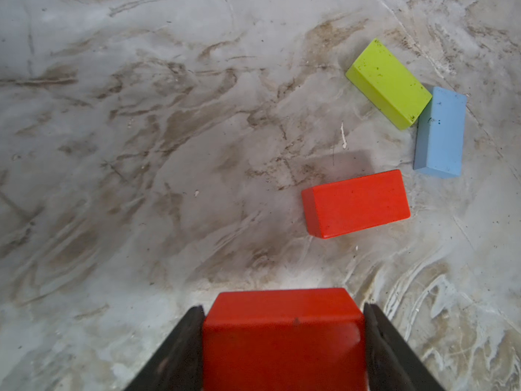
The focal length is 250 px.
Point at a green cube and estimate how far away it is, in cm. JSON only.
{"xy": [378, 74], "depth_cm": 18.2}
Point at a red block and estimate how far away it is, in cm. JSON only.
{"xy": [285, 340], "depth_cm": 8.3}
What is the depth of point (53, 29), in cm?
15.8
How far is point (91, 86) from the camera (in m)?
0.159
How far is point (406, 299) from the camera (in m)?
0.181
